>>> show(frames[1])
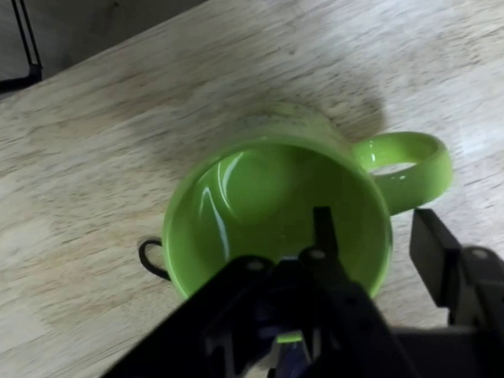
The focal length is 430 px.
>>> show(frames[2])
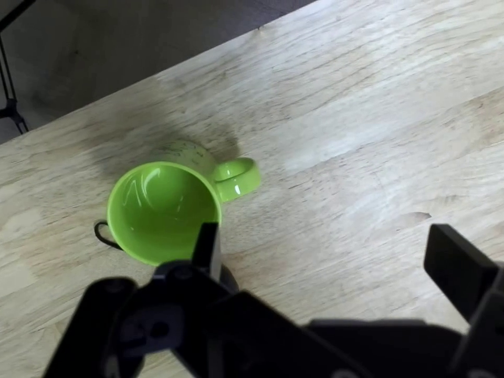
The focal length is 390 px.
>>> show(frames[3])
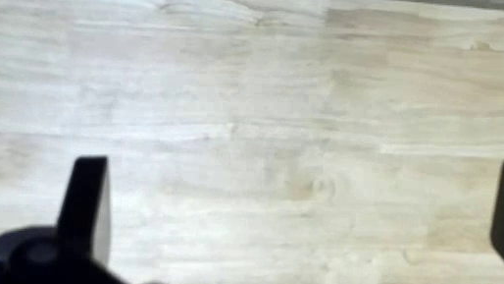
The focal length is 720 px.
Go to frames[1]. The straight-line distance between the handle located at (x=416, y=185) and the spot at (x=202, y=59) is 13.2 cm.
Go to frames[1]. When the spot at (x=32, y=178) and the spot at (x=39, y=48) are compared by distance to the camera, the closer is the spot at (x=32, y=178).
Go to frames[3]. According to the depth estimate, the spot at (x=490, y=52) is 65.1 cm from the camera.
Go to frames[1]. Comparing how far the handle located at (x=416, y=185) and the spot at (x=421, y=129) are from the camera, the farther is the spot at (x=421, y=129).
